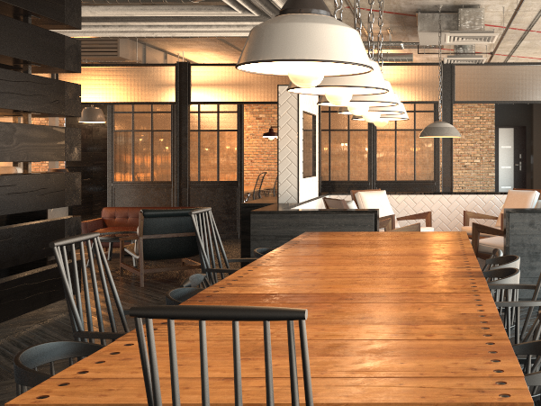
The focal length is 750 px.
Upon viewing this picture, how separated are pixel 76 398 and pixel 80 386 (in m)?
0.09

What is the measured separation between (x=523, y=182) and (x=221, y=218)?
27.6 feet

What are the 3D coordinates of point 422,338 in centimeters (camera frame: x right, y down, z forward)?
(45, 40, 217)

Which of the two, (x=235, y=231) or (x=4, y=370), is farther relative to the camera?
(x=235, y=231)

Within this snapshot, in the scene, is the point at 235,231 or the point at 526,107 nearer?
the point at 235,231

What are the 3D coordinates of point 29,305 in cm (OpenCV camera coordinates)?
(-178, 77, 636)

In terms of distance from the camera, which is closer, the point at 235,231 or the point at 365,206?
the point at 365,206

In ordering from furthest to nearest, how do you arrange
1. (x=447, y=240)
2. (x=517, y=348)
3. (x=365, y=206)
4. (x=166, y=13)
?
(x=365, y=206) > (x=166, y=13) > (x=447, y=240) > (x=517, y=348)

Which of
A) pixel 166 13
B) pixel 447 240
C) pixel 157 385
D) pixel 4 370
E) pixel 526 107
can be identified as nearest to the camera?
pixel 157 385

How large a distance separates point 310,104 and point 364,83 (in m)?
6.46

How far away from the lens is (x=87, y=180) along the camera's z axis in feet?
59.9

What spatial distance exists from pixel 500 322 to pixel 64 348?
142 cm

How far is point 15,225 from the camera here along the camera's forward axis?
625cm

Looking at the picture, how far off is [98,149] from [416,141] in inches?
363

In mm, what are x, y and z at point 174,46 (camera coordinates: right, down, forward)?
(-1482, -2508, 12445)

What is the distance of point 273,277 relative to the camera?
3423 millimetres

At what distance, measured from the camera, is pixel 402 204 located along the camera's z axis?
10283mm

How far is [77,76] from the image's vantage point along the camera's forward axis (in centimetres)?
1199

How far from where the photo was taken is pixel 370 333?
2.27 metres

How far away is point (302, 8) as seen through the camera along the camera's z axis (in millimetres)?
1930

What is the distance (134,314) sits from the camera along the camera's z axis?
1.58 meters

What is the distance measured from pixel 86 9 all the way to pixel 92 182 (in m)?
11.1

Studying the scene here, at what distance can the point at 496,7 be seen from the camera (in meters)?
8.43
